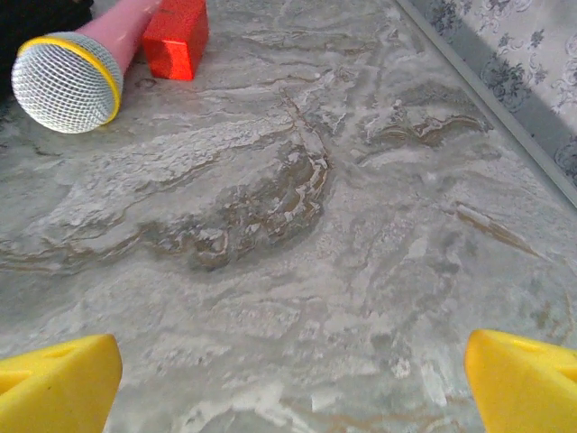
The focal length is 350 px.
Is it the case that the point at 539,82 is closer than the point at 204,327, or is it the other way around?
the point at 204,327

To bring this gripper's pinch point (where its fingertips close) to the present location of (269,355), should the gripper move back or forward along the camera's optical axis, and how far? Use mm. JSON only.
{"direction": "forward", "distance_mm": 63}

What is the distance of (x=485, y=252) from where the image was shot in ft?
0.637

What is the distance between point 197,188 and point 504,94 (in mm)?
314

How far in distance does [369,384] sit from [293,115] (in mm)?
169

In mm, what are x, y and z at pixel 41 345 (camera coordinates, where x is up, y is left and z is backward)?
(-55, 107, -150)

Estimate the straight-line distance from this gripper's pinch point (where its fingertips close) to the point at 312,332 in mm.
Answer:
72

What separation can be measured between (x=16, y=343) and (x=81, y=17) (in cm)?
22.8

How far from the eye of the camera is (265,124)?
233 millimetres

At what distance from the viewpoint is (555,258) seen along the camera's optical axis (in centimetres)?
19.6

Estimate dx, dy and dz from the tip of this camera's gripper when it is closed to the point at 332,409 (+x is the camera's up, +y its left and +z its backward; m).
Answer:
(-0.045, -0.017, -0.053)

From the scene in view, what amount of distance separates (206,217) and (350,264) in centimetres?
8.1

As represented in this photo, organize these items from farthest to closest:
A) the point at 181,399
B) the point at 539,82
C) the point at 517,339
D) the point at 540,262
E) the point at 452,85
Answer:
1. the point at 539,82
2. the point at 452,85
3. the point at 540,262
4. the point at 181,399
5. the point at 517,339

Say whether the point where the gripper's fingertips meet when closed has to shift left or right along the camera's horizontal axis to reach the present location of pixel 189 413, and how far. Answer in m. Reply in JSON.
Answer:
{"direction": "left", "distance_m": 0.042}

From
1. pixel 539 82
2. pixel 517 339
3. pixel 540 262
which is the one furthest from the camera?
pixel 539 82

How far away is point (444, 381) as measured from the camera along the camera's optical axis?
0.156 meters

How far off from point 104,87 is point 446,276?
8.33 inches

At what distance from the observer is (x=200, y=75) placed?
0.254m

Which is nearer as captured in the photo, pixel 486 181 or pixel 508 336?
pixel 508 336

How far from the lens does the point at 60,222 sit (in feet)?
0.597

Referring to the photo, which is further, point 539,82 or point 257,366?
point 539,82

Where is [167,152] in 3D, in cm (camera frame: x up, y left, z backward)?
(3.9, 7.4, -21.3)

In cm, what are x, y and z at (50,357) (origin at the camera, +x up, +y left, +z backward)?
(-3.1, 5.3, -7.8)

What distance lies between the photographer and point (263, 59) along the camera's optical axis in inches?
10.66

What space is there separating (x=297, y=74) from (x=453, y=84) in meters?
0.123

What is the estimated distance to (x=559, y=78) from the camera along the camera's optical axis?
0.291 m

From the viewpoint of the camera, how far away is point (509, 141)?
245 mm
